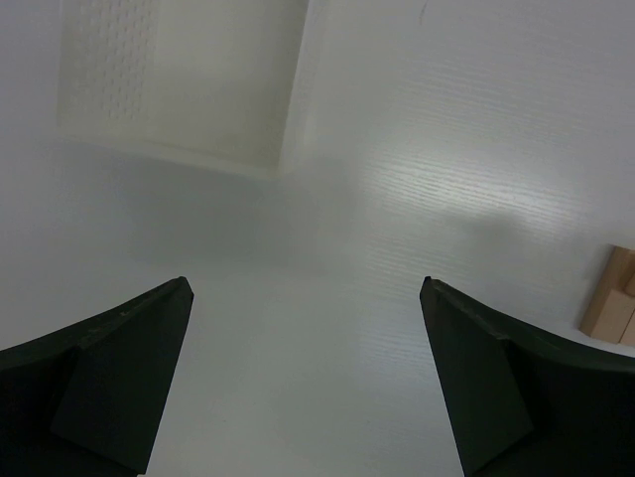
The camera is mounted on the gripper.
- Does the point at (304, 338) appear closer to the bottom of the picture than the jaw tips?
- Yes.
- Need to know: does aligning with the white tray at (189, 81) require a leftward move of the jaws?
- Yes.
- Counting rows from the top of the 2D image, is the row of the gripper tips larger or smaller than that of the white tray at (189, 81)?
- Larger.
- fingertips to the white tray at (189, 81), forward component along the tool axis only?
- 7.5 inches.
